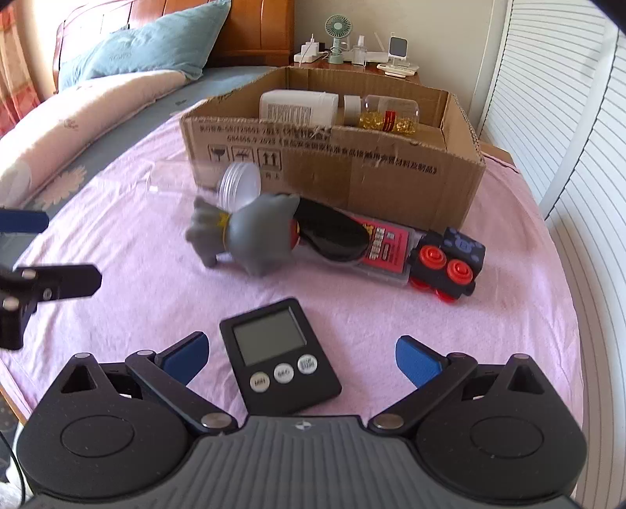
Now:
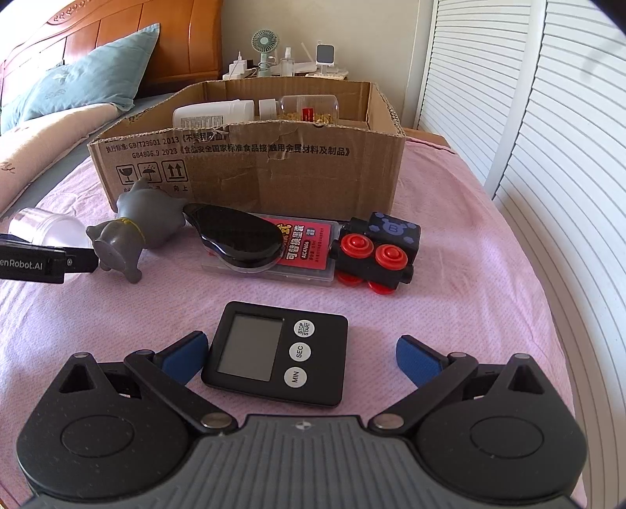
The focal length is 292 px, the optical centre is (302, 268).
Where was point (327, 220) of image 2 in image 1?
[405, 226]
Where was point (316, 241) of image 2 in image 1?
[395, 245]
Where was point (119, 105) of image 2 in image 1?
[188, 73]
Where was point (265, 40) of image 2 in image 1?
[339, 25]
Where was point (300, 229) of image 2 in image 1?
[382, 232]
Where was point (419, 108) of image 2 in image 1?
[484, 113]
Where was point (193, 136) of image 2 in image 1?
[294, 131]
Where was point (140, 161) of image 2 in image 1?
[235, 144]
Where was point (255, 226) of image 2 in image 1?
[345, 225]
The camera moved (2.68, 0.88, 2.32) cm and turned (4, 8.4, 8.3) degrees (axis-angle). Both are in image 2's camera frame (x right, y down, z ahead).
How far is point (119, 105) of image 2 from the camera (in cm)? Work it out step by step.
In image 1: (188, 73)
Lens distortion: too large to triangulate
Estimated depth ≈ 73.9 cm
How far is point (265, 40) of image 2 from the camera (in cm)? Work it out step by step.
In image 1: (339, 25)
Lens distortion: too large to triangulate
Estimated depth ≈ 83.8 cm
